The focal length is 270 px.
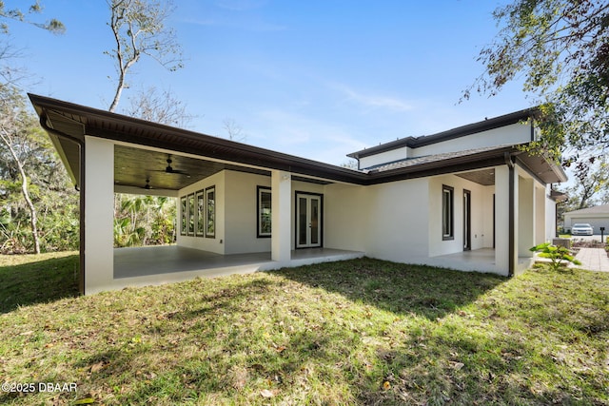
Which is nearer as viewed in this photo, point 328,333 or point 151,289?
point 328,333

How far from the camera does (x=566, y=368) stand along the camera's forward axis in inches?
108

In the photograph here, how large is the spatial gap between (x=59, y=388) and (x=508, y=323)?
5176mm

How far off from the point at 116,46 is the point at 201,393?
16762 millimetres

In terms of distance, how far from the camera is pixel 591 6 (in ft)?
12.5

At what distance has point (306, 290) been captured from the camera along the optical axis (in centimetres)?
536

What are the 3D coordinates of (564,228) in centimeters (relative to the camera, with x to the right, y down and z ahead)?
(3035, 300, 3173)

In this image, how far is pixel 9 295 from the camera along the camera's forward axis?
16.2 ft

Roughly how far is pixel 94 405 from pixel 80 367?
718 mm

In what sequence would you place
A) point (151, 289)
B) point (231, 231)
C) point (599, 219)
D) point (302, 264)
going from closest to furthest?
1. point (151, 289)
2. point (302, 264)
3. point (231, 231)
4. point (599, 219)

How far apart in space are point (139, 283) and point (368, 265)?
19.5 feet

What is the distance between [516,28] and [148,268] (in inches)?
349

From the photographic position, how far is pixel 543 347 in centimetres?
315

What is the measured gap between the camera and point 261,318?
12.7 ft

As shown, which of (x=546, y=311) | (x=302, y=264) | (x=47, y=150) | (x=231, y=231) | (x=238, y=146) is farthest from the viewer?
(x=47, y=150)

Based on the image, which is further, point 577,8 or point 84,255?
point 84,255

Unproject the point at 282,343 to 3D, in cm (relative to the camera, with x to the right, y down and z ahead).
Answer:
(-26, 164, 316)

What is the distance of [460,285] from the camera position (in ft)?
19.1

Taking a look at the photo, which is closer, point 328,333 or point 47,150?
point 328,333

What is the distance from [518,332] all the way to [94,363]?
493 cm

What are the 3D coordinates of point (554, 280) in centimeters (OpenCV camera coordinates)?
(580, 181, 632)

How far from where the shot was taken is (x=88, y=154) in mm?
4902

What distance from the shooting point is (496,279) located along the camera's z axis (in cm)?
636
